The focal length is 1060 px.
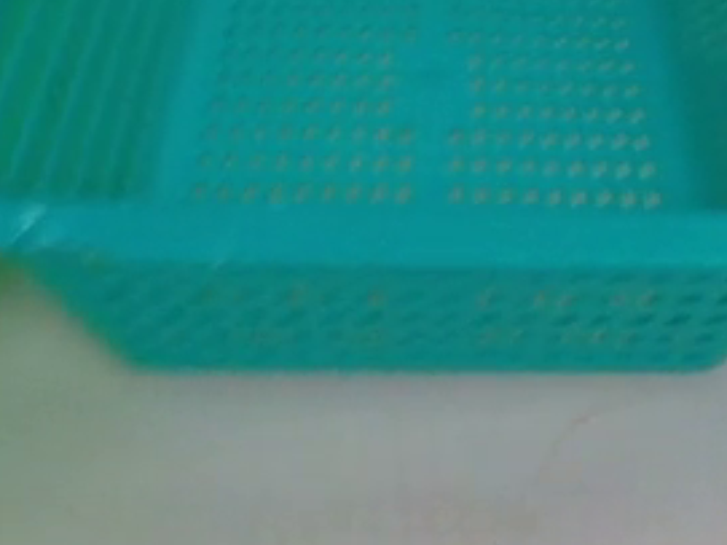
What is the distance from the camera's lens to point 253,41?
1.427 feet

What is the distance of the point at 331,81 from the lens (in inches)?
16.44

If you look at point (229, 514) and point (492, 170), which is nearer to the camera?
point (229, 514)

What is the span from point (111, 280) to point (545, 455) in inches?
5.22

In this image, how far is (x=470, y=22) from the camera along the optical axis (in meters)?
0.439

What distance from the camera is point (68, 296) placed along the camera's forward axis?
282 millimetres

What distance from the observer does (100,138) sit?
0.348 m

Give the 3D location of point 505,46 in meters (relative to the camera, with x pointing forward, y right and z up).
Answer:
(0.427, 0.058, 0.092)

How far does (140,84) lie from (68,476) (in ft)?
0.460

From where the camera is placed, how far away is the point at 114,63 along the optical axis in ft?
1.194

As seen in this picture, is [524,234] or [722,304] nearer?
[524,234]

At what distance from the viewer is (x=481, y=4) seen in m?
0.447

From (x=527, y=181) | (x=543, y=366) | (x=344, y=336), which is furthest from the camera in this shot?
(x=527, y=181)

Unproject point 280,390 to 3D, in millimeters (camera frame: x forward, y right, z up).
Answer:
(332, -24, -36)

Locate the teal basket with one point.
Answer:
(409, 208)

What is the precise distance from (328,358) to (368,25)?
179mm

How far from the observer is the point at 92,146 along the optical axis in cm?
34.2

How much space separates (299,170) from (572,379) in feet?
0.419
